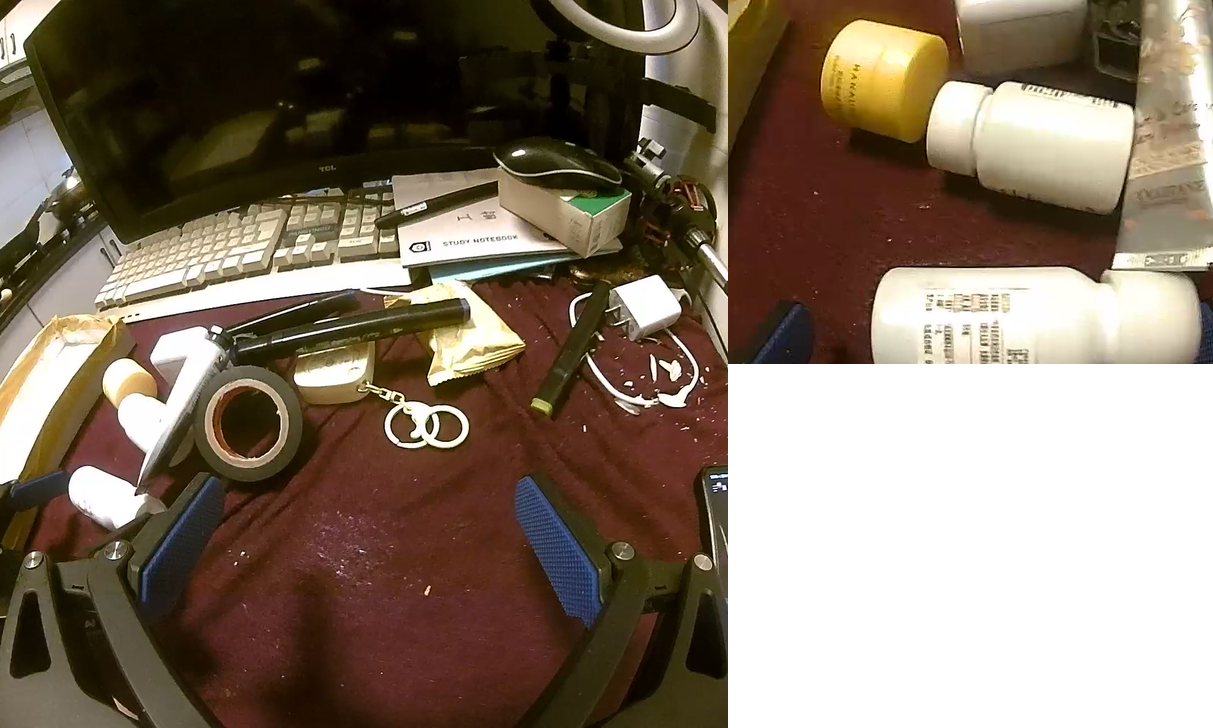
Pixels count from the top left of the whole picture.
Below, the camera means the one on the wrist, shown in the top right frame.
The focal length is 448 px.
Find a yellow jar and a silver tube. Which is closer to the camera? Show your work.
Yellow jar: pixel (880, 79), depth ≈ 13.6 cm
Silver tube: pixel (1180, 125), depth ≈ 10.8 cm
Compare the depths: 10.8 < 13.6
Answer: silver tube
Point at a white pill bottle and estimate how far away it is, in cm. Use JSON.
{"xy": [1021, 332], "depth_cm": 9.6}
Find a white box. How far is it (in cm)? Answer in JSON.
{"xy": [1019, 15], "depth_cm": 15.2}
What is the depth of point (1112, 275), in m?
0.11
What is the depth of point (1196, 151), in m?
0.10
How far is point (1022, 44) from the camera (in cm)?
16.3
